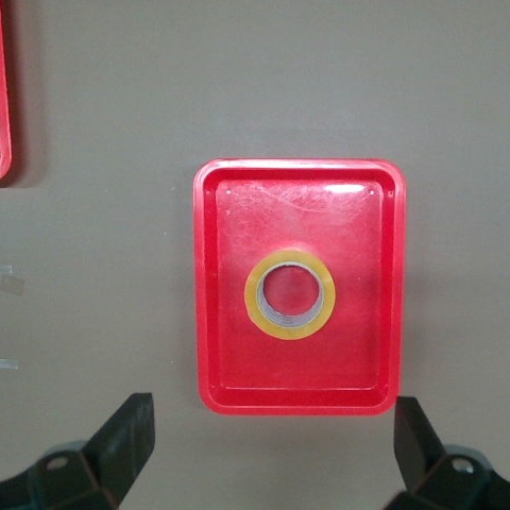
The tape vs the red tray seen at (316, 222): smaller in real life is the tape.
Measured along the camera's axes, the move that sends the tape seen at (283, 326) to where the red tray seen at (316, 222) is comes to 41 millimeters to the right, 131 millimeters up and 36 millimeters forward.
